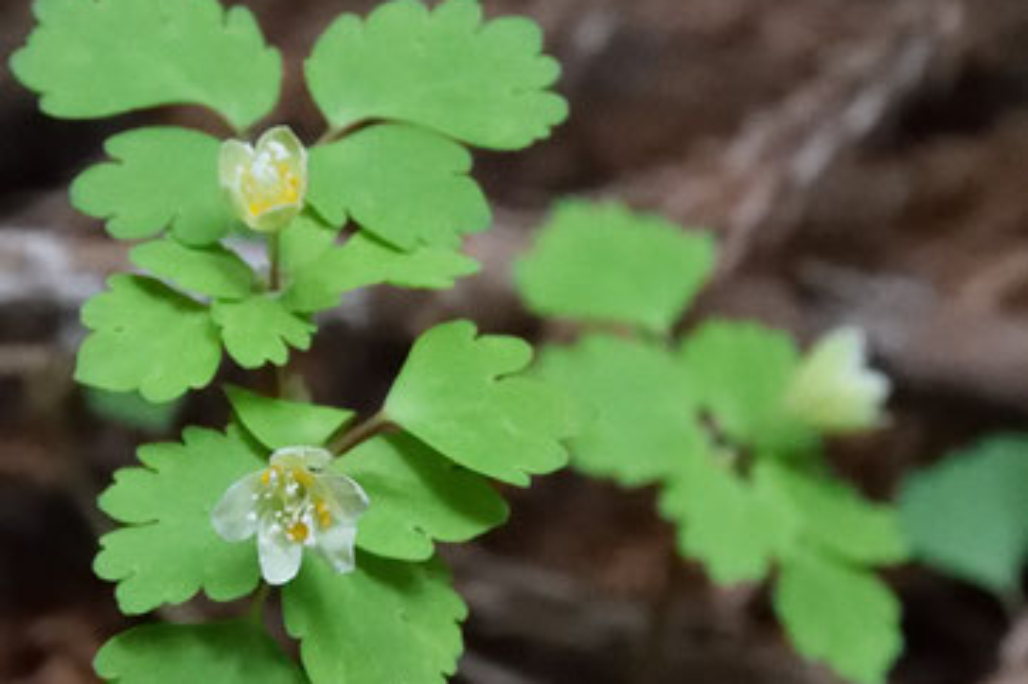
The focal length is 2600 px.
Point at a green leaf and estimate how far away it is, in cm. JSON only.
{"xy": [146, 49], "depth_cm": 15.2}
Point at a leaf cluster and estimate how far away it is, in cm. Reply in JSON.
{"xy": [268, 313], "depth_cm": 14.4}
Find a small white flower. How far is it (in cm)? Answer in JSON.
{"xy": [293, 512], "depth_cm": 14.2}
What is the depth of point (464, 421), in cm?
14.5
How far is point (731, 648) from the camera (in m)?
0.202
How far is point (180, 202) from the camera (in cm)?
14.8
